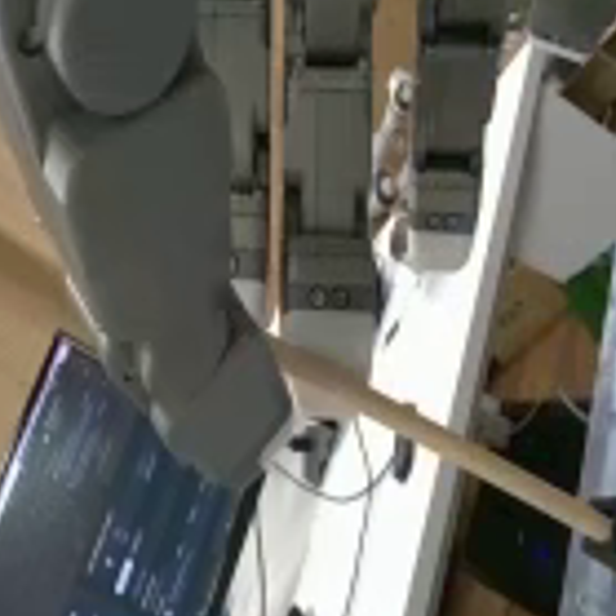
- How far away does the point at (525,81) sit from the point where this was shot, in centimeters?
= 64.1
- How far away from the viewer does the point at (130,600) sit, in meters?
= 0.805
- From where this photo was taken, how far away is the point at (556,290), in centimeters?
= 186.0
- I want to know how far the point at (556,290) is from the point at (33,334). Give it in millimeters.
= 2033
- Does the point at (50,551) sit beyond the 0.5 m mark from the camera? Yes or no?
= Yes.
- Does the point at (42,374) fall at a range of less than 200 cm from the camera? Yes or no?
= Yes.
